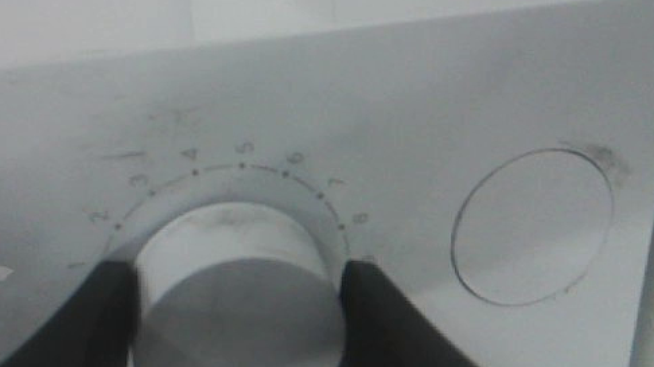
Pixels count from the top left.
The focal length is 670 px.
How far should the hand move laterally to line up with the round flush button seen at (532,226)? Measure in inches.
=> 2.3in to the right.
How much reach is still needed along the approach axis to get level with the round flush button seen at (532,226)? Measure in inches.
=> ~0.5in.
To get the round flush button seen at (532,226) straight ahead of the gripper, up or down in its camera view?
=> Up.
